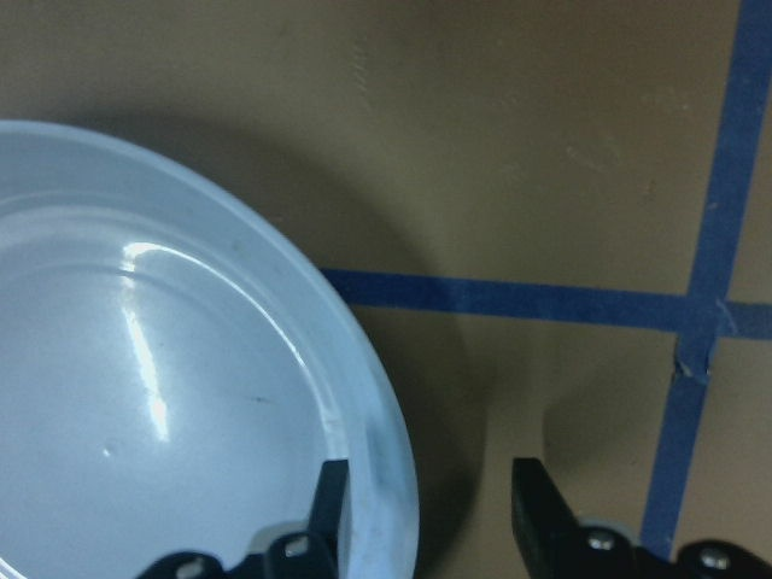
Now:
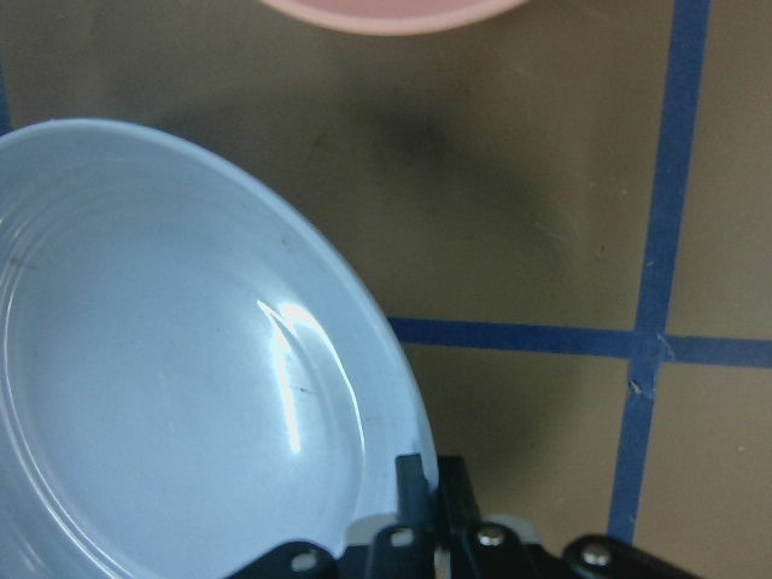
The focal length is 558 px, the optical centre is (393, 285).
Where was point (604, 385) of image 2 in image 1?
[644, 366]
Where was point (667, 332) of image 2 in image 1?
[729, 298]
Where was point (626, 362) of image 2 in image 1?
[674, 336]
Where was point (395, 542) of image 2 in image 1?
on the gripper
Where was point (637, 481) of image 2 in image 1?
[678, 491]
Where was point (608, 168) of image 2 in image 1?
[666, 75]
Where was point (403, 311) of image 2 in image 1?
[386, 264]
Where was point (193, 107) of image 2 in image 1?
out of view
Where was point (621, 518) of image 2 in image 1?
[655, 537]
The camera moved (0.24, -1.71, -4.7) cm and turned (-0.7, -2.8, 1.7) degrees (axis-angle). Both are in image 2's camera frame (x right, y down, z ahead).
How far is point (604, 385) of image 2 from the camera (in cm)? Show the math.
In image 1: (644, 366)
Lens distortion: small
Corrected for the turn = (644, 366) rotated by (0.7, 2.8, -1.7) degrees = (679, 353)
Shift in x = 679 − 604 = 75 px
Pixels from centre = 679 − 393 = 286 px
Depth = (focal length × move right − pixels from centre × move ahead) / shift = (558 × 0.24 − 286 × (-4.7)) / 75 = (133.92 − (-1344.2)) / 75 = 1478.12 / 75 = 19.7 cm
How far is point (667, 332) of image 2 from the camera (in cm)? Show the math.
In image 1: (729, 298)
Lens distortion: small
Corrected for the turn = (729, 298) rotated by (0.7, 2.8, -1.7) degrees = (767, 281)
Shift in x = 767 − 667 = 100 px
Pixels from centre = 767 − 393 = 374 px
Depth = (focal length × move right − pixels from centre × move ahead) / shift = (558 × 0.24 − 374 × (-4.7)) / 100 = (133.92 − (-1757.8)) / 100 = 1891.72 / 100 = 18.9 cm
